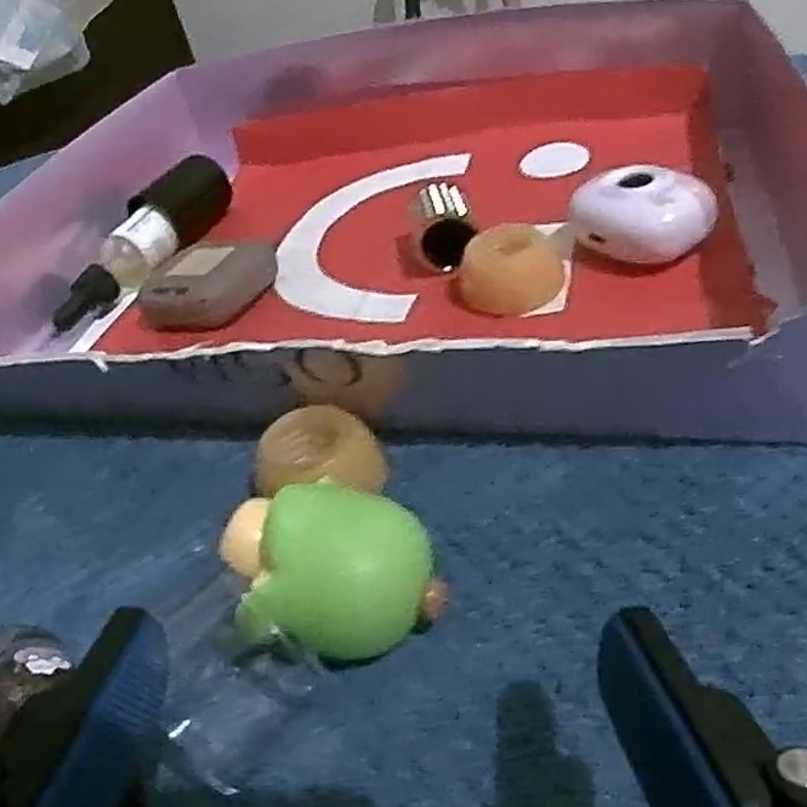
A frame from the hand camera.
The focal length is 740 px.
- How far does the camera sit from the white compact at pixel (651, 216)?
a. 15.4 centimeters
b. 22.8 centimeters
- b.
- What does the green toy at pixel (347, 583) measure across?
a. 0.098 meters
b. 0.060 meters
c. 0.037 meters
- c.
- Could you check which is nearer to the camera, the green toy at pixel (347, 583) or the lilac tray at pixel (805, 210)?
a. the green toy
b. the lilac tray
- a.
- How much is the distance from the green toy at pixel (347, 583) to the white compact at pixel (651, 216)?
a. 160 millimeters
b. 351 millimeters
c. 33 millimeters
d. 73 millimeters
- a.
